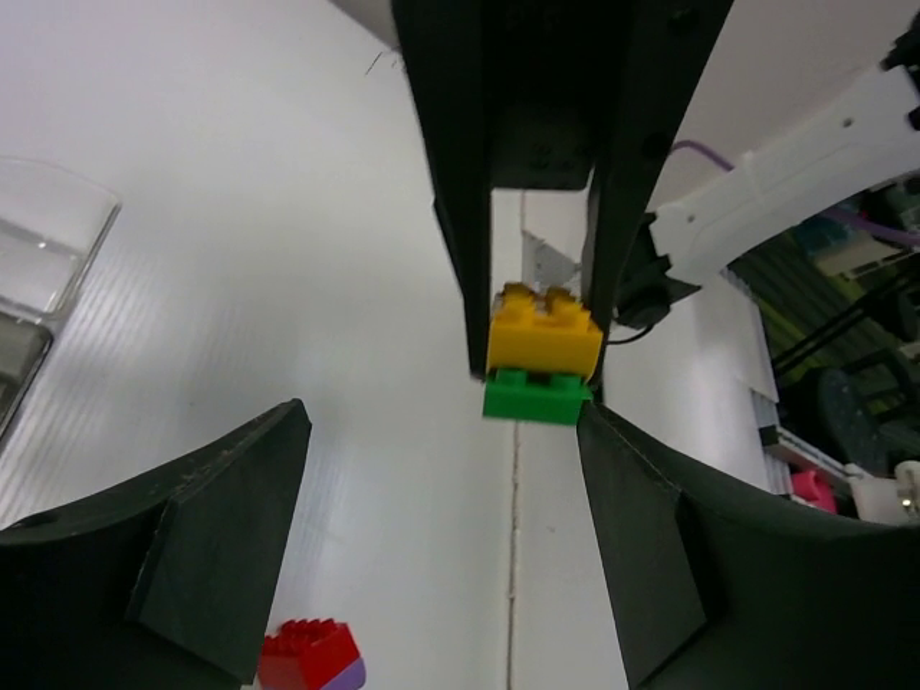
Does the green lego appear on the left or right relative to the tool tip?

Right!

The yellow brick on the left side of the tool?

no

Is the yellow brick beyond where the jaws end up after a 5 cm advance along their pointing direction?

no

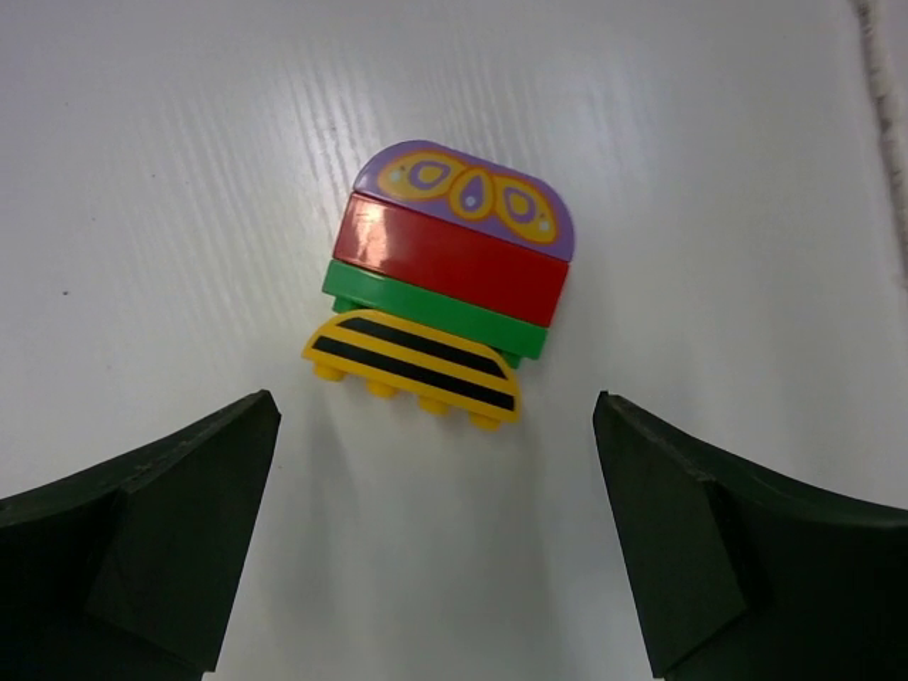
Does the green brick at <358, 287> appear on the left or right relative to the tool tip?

Left!

